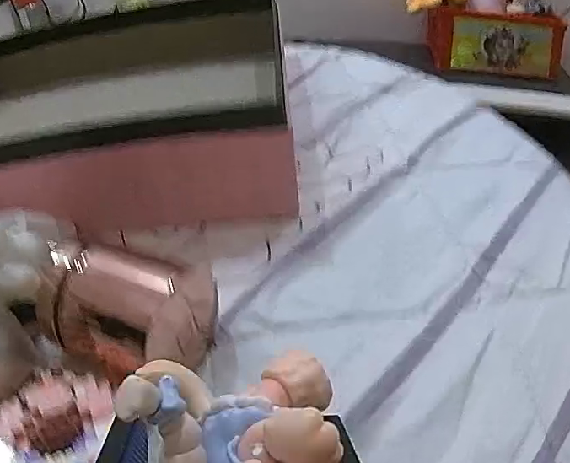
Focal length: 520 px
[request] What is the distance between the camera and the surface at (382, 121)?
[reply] 313 mm
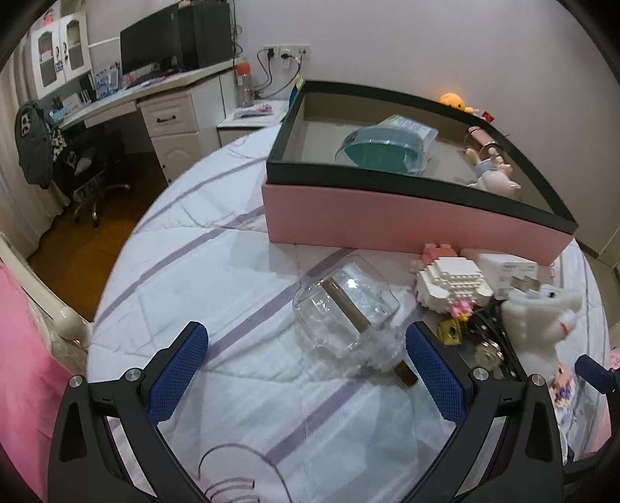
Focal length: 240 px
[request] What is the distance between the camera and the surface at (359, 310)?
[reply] 119 mm
